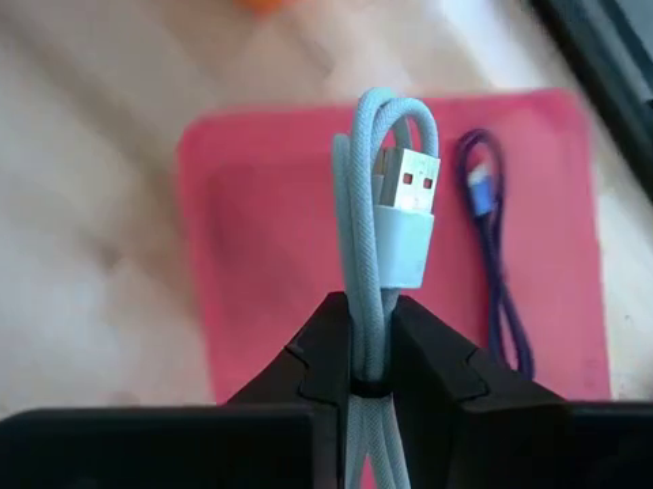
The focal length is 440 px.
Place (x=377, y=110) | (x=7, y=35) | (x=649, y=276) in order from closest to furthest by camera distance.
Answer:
(x=377, y=110), (x=7, y=35), (x=649, y=276)

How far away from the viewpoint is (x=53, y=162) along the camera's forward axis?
0.662ft

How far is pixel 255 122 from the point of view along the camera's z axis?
22.7cm

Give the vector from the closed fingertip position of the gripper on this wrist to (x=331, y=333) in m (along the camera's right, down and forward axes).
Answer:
(-0.012, -0.002, -0.028)

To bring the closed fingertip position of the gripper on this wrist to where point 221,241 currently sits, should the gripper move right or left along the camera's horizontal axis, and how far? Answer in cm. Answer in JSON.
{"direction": "left", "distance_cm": 6.6}

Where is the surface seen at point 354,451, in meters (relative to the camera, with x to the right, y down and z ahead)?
(0.006, 0.041, 0.087)

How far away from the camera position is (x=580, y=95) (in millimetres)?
282

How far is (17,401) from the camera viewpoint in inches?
7.93

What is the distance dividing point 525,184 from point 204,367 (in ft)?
0.714

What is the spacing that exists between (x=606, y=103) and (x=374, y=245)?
0.270 metres

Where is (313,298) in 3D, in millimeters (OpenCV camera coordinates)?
(-7, 29, 240)

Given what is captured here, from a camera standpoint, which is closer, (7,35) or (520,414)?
(520,414)

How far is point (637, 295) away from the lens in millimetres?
307

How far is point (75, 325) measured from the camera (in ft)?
0.679

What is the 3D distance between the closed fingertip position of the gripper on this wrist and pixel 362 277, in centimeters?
2.5

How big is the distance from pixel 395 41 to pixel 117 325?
8.22 inches

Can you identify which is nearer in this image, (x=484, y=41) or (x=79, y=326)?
(x=79, y=326)

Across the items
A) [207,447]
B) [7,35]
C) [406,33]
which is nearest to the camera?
[207,447]

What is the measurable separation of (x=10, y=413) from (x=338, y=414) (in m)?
0.207

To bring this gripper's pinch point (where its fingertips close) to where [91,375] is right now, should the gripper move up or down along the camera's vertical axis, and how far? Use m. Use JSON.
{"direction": "down", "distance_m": 0.044}

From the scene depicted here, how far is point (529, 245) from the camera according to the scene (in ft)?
0.905

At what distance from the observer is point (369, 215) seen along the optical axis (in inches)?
3.43

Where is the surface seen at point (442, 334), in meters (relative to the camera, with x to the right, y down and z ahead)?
(0.021, 0.016, 0.079)

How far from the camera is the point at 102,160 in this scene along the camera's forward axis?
20.7cm

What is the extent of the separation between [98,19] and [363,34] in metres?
0.132

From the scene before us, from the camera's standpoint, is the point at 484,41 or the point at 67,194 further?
the point at 484,41
